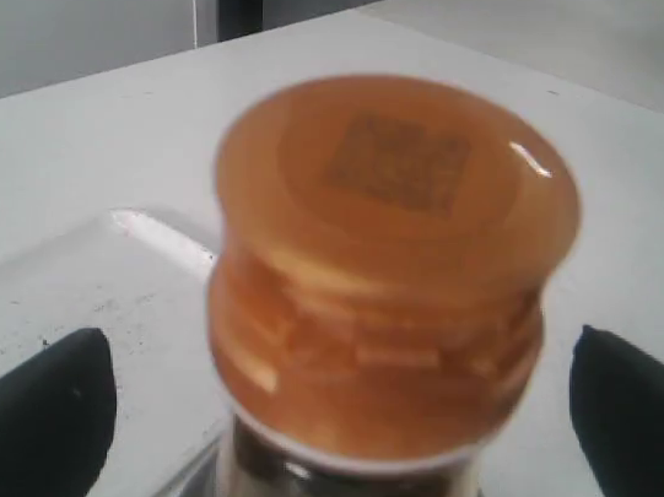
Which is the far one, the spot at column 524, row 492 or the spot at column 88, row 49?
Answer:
The spot at column 88, row 49.
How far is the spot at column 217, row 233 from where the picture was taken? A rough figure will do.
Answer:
0.44 m.
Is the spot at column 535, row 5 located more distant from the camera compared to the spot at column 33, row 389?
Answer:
Yes.
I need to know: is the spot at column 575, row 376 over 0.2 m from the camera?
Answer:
No.
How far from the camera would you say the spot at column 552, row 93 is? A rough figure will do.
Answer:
0.70 m.
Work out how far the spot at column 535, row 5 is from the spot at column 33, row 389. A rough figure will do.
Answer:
1.11 m.
